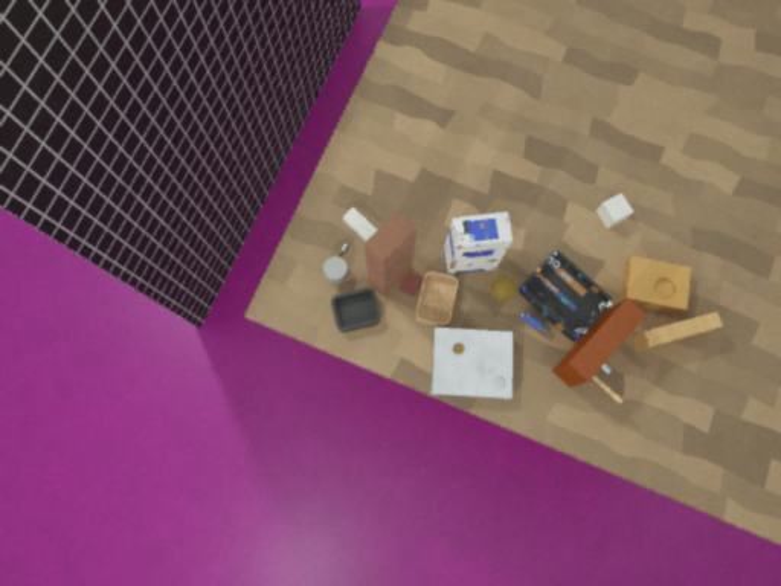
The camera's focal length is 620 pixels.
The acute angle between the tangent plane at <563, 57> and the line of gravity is 90°.
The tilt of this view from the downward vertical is 14°.
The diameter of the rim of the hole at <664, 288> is 3.6 cm.
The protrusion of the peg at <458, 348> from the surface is 0.6 cm.
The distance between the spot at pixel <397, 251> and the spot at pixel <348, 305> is 19.5 cm.
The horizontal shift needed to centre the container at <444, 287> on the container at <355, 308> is 13.1 cm.
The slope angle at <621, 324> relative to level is 0°.
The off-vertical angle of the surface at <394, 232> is 90°.
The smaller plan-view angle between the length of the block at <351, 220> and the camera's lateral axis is 45°.
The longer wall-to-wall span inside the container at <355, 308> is 6.1 cm.
